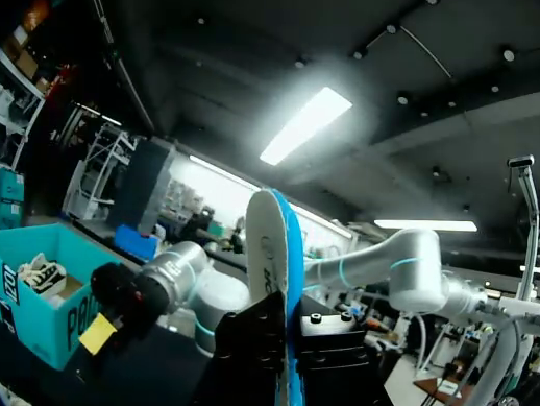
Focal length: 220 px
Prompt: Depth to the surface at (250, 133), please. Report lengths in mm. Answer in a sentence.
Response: From where the picture was taken, the surface at (250, 133) is about 3691 mm away.

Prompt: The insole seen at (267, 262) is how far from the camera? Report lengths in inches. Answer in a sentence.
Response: From the viewpoint of this photo, the insole seen at (267, 262) is 4.8 in away.

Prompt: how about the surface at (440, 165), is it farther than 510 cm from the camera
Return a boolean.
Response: false

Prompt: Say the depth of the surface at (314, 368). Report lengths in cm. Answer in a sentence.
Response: Seen from the camera, the surface at (314, 368) lies at a depth of 5.8 cm.

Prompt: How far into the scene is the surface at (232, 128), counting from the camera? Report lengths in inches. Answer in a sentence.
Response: In camera coordinates, the surface at (232, 128) has a depth of 148.6 in.

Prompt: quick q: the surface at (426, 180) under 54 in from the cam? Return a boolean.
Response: false

